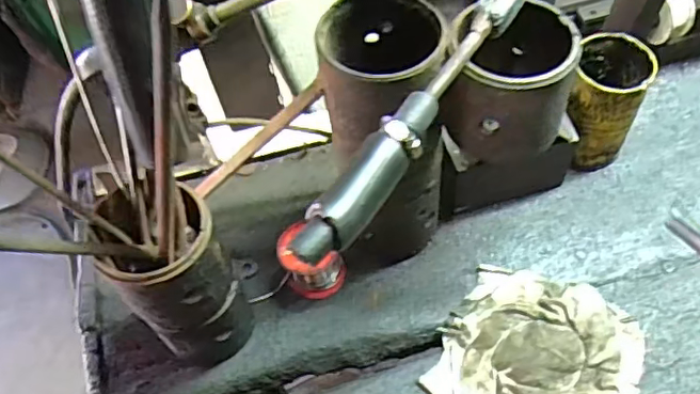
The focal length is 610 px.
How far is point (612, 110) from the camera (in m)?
0.563
